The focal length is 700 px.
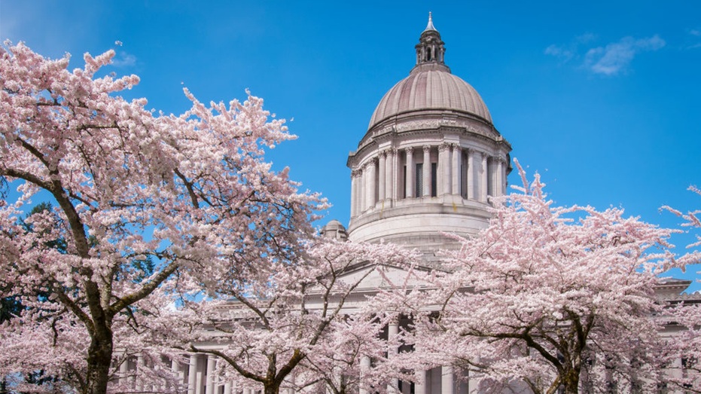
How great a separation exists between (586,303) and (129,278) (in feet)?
36.9

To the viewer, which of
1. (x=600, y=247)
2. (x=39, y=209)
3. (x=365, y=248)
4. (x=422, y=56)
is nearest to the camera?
(x=600, y=247)

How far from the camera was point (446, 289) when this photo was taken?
2144 cm

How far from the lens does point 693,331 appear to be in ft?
80.2

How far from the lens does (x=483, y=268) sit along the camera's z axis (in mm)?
20109

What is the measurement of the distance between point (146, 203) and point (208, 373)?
122 ft

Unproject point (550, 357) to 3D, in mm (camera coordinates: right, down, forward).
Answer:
(5098, 4082, 17781)

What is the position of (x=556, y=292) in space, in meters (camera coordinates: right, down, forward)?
(5.04, 2.35, 17.14)

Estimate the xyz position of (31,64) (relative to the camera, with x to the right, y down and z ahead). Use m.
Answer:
(-5.80, -2.41, 12.70)

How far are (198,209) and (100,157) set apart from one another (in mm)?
2302

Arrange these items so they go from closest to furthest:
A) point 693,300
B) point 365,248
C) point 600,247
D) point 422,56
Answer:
point 600,247, point 365,248, point 693,300, point 422,56

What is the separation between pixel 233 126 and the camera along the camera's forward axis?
51.9 ft

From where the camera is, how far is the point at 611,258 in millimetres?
18391

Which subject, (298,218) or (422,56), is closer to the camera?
(298,218)

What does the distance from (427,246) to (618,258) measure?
1315 inches

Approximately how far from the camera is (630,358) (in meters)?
24.1

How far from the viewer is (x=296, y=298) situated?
26.9m

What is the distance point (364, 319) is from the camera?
1115 inches

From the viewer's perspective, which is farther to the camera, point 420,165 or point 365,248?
point 420,165

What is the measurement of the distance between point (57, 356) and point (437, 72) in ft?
142

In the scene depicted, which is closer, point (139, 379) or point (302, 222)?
point (302, 222)

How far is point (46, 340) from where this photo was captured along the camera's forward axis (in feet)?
97.5

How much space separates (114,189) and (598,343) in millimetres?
15651
